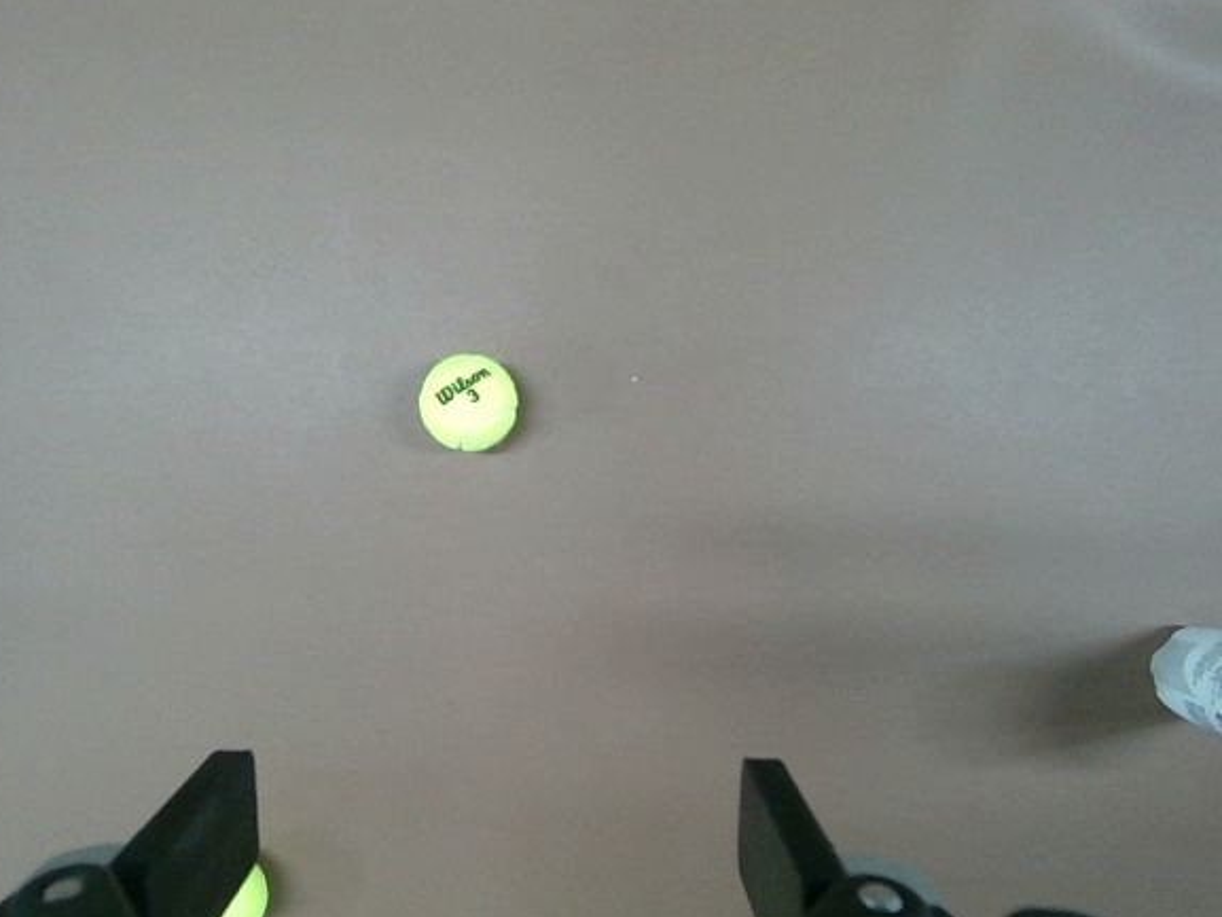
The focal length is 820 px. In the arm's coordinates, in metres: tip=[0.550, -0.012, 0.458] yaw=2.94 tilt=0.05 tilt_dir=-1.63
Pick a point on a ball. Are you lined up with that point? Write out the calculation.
Ball: pixel (466, 401)
Spot straight below the gripper: (542, 550)
Gap right in the picture ≈ -0.049 m
Gap up in the picture ≈ 0.108 m
Picture right, in the arm's axes = (cos(yaw), sin(yaw)) = (cos(2.94), sin(2.94)) = (-0.980, 0.200)
Picture up, in the arm's axes = (-sin(yaw), cos(yaw)) = (-0.200, -0.980)
Move = gap right × picture right + gap up × picture up = -0.049 × (-0.980, 0.200) + 0.108 × (-0.200, -0.980) = (0.026, -0.116) m
New position = tip + move = (0.550, -0.012) + (0.026, -0.116) = (0.576, -0.128) m
Distance to move = √(0.026² + (-0.116)²) = 0.119 m
Lined up (within 0.02 m)? 0.119 ≥ 0.02, so no
